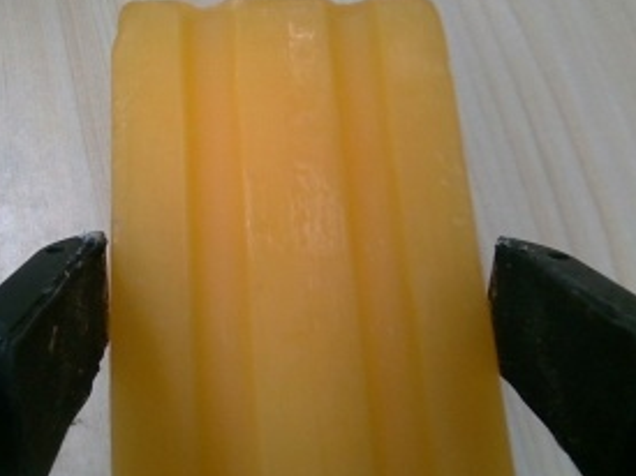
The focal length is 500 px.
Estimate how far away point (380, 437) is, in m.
0.081
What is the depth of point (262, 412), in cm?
8.0
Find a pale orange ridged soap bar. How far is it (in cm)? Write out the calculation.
Pixel: (306, 377)
Endpoints: (112, 252), (475, 247)
Size in the image = √((475 - 112)² + (252 - 247)²) = 363 px
Physical size ≈ 6.4 cm
Distance = focal length · physical size / size in the image = 500 · 6.4 / 363 = 8.8 cm
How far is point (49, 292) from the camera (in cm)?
7.3
